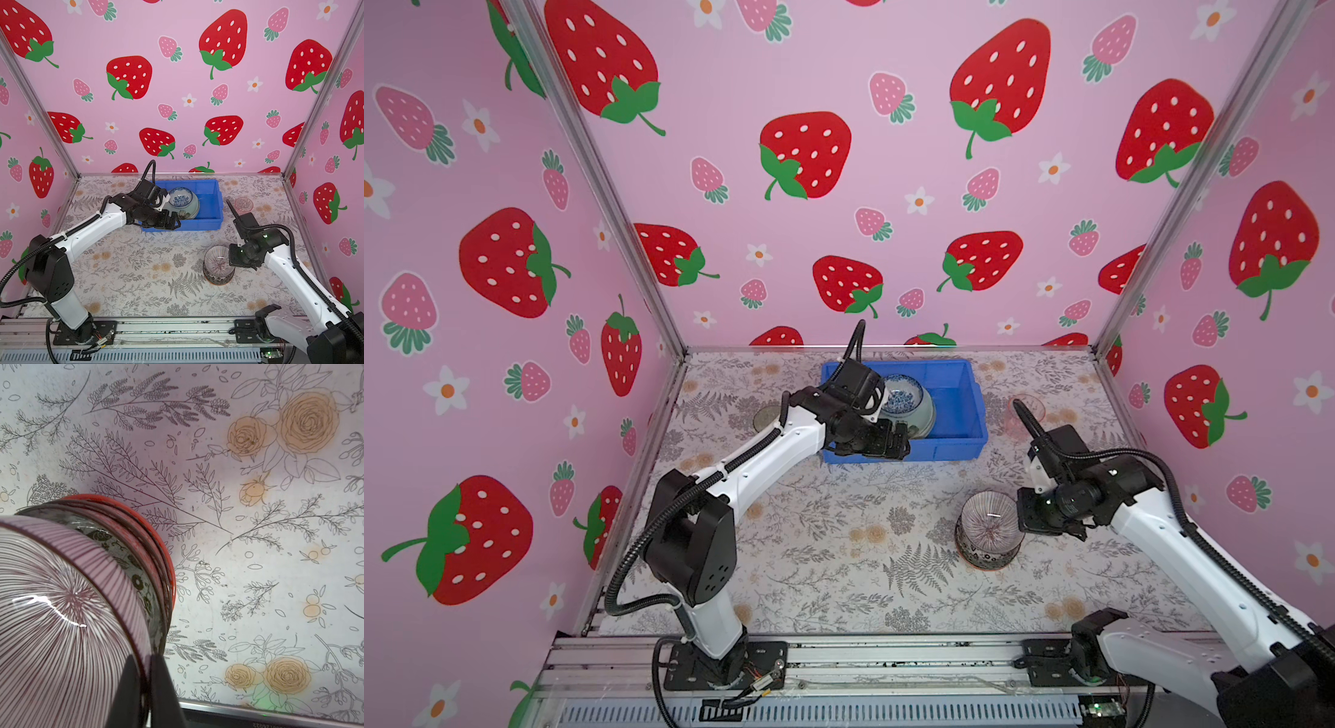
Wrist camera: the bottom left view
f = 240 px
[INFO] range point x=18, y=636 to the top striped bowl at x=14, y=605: 0.017m.
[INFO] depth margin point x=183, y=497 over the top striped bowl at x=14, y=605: 0.078m.
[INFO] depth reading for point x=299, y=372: 0.173m.
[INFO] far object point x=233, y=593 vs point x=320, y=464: Point x=233, y=593.
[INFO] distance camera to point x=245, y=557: 0.214m.
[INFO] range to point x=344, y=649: 0.234m.
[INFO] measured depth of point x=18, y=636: 0.126m.
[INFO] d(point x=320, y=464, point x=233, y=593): 0.115m.
